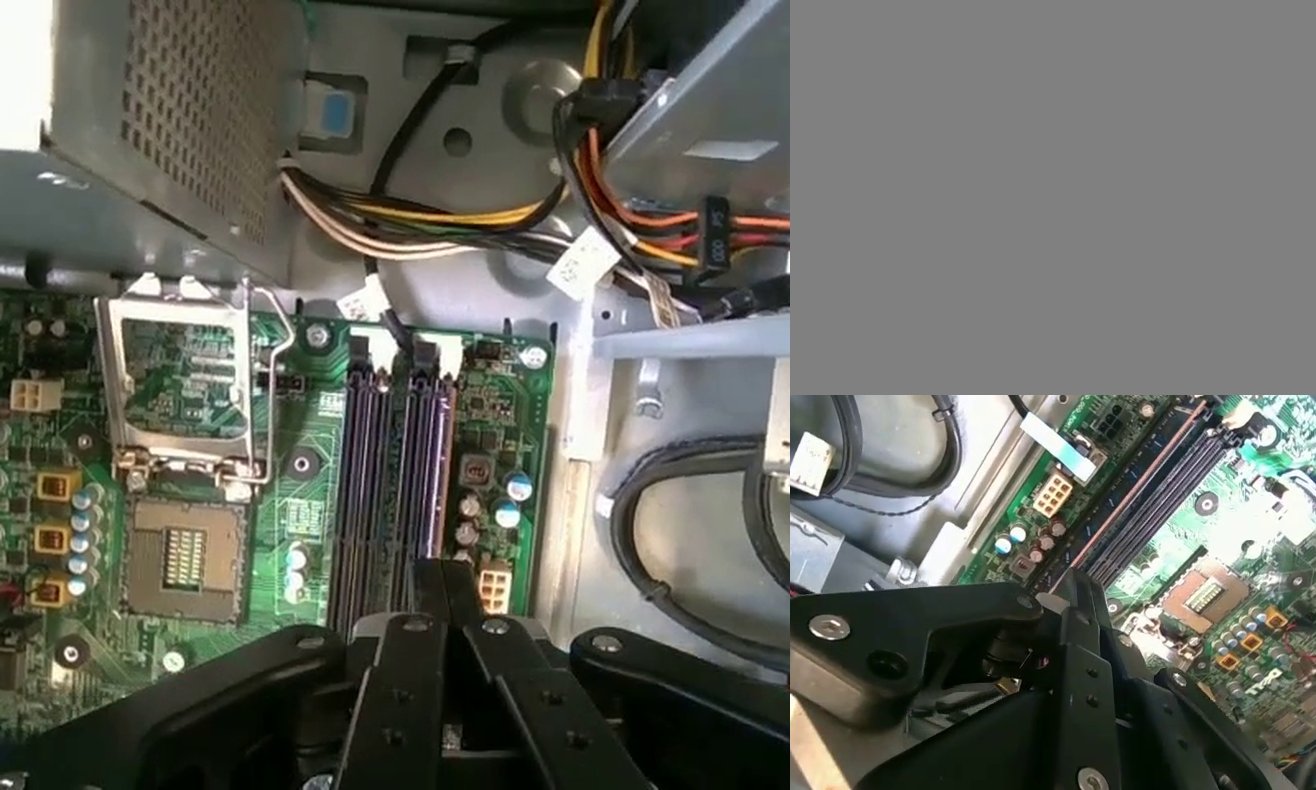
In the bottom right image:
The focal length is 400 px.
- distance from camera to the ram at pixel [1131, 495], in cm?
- Roughly 16.1 cm from the viewpoint.
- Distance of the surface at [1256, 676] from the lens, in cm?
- Maybe 24.1 cm.
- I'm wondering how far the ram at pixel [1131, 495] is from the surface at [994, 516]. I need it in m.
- The distance is about 0.078 m.
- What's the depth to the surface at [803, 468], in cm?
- Close to 17.7 cm.
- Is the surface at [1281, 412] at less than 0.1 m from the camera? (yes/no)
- No.
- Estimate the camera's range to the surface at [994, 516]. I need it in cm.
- Around 20.9 cm.
